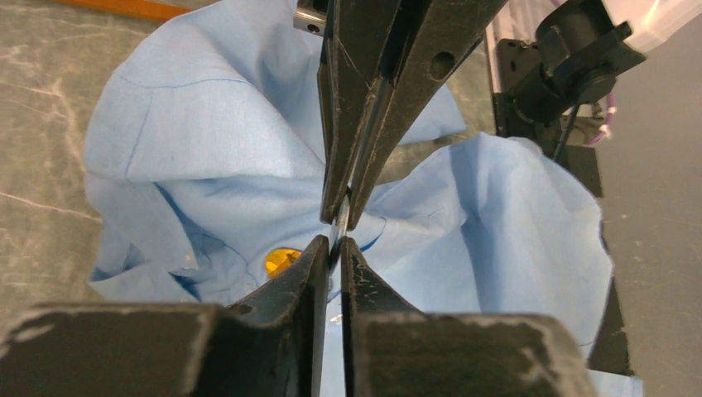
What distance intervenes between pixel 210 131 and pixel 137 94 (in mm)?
52

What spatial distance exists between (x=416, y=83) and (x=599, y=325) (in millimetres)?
390

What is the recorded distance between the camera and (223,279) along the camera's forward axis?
0.291 m

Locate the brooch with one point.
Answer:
(281,260)

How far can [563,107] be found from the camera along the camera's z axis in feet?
1.302

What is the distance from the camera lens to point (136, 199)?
0.757 ft

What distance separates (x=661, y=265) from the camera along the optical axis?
407 mm

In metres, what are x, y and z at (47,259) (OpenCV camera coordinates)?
(-0.288, 0.056, 0.337)

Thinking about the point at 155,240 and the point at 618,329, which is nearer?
the point at 155,240

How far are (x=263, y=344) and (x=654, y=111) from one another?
61.9 cm

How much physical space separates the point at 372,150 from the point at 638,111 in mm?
515

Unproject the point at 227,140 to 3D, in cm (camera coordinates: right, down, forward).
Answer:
(-6.9, -3.4, 20.2)

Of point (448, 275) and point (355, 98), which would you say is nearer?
point (355, 98)

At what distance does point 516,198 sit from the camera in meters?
0.351

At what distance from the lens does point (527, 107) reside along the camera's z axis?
0.422 metres

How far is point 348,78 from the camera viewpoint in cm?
12.1

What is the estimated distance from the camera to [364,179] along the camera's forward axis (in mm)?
142

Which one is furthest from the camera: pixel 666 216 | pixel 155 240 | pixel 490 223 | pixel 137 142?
pixel 666 216
